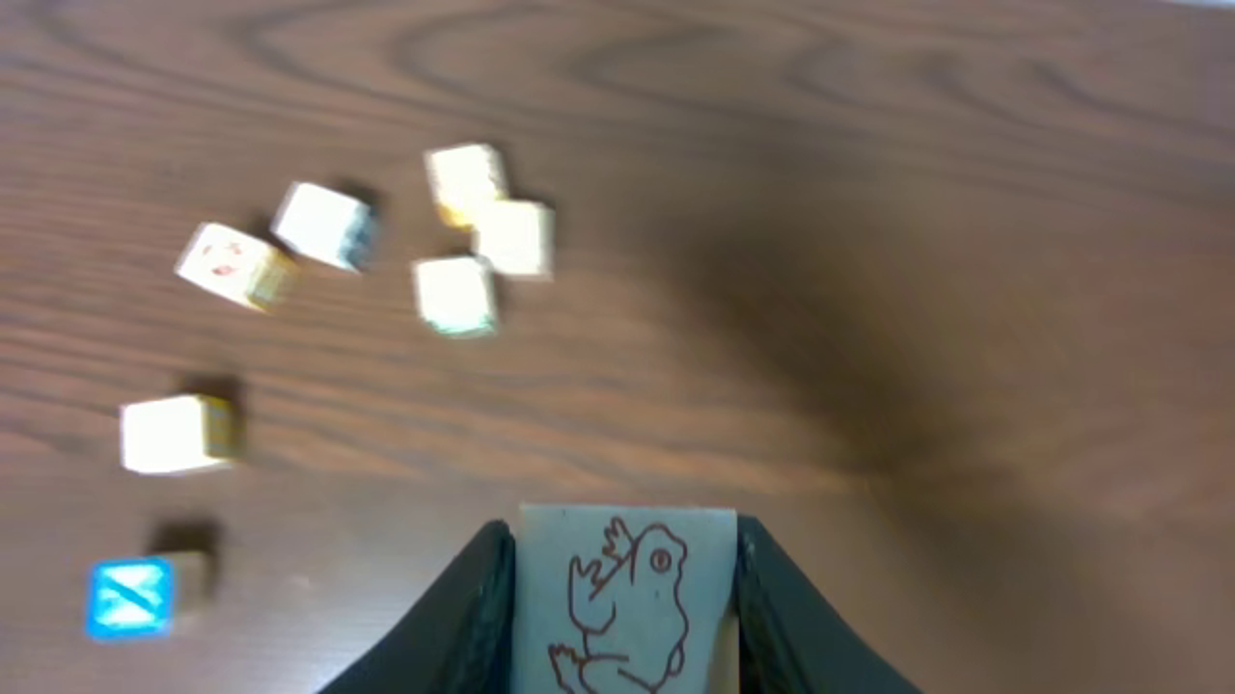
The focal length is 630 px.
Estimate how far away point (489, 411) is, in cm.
32.6
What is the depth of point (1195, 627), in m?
0.329
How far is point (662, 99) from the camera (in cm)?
37.6
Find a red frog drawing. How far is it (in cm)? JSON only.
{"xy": [628, 615], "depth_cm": 8.0}
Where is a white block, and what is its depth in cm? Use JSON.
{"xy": [178, 427], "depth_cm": 28.3}
